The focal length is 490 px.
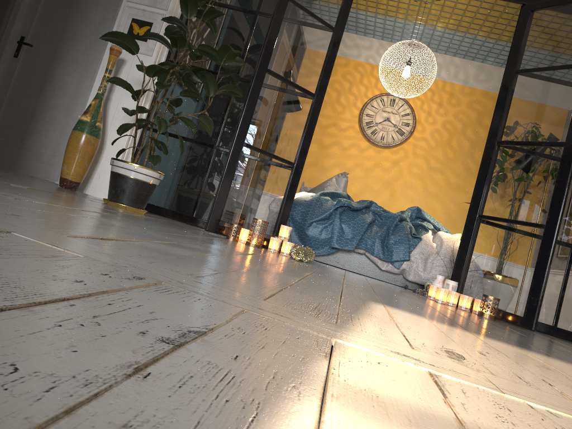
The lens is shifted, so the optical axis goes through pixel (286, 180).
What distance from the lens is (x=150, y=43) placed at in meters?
3.91

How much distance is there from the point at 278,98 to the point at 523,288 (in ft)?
6.78

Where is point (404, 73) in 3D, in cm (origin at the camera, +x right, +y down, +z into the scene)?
(127, -115, 530)

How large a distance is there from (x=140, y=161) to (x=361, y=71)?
11.9ft

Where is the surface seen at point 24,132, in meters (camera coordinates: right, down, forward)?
(-2.30, -0.42, 4.36)

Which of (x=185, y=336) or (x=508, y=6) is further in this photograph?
(x=508, y=6)

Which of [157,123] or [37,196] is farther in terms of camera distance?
[157,123]

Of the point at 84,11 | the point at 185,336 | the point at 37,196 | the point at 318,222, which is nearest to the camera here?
the point at 185,336

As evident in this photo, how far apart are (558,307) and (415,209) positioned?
1499 mm

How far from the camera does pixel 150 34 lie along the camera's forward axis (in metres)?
3.30

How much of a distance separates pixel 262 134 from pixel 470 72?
397 cm

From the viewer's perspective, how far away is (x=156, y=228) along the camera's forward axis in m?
2.28

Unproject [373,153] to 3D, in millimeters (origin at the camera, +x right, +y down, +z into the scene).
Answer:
(1131, -347, 6395)

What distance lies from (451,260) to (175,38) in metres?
2.59

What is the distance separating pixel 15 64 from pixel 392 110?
4.29m

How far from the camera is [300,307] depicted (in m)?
1.10

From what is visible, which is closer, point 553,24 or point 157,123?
point 157,123

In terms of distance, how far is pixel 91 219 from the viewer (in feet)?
5.76

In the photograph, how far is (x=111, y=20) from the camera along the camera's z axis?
4.39 meters

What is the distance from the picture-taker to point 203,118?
3.42 meters

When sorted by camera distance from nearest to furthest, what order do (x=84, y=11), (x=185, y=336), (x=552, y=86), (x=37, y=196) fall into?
1. (x=185, y=336)
2. (x=37, y=196)
3. (x=552, y=86)
4. (x=84, y=11)

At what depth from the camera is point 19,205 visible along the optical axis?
1.46 metres

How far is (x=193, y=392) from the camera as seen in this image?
1.33 feet
